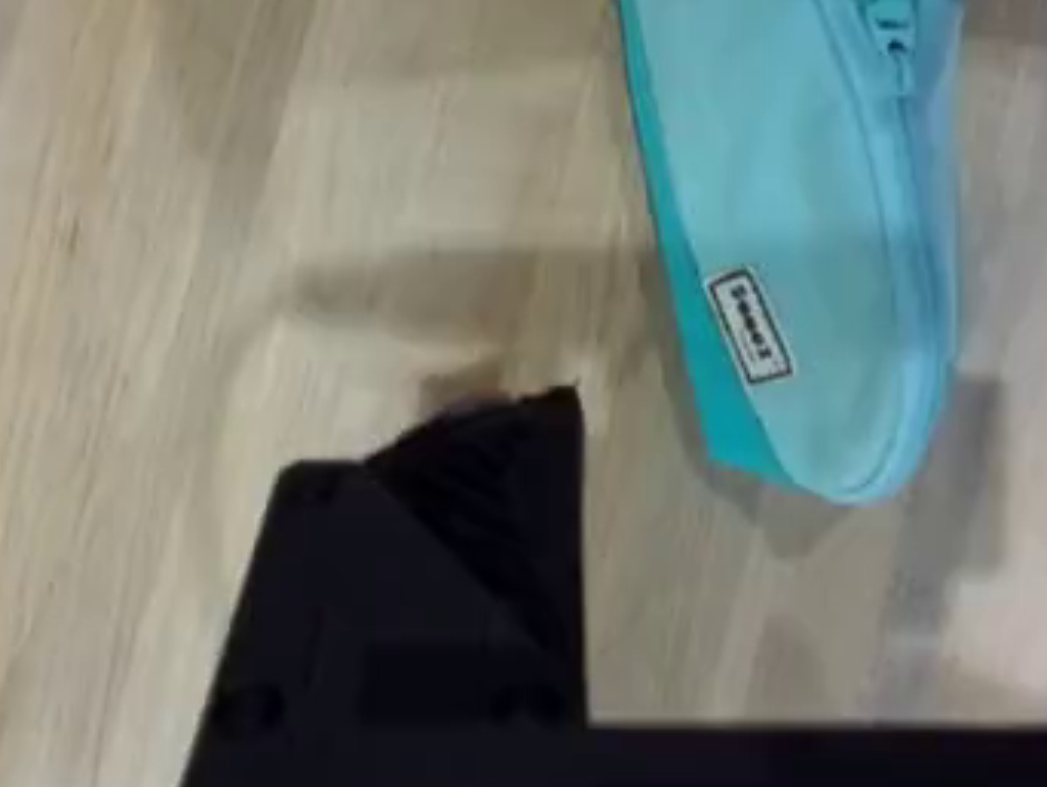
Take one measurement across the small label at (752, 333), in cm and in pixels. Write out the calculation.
Physical span ≈ 3.3 cm
Edge pixels: (727, 272), (772, 380)
Span in pixels = √((772 - 727)² + (380 - 272)²) = 117 px
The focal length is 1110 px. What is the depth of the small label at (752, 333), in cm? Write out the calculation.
Distance = focal length · physical span / span in pixels = 1110 · 3.3 / 117 = 31.3 cm
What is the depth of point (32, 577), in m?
0.357
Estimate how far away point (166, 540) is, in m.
0.358
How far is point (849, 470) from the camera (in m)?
0.306
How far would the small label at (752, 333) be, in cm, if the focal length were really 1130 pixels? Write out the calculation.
Distance = focal length · physical span / span in pixels = 1130 · 3.3 / 117 = 31.9 cm
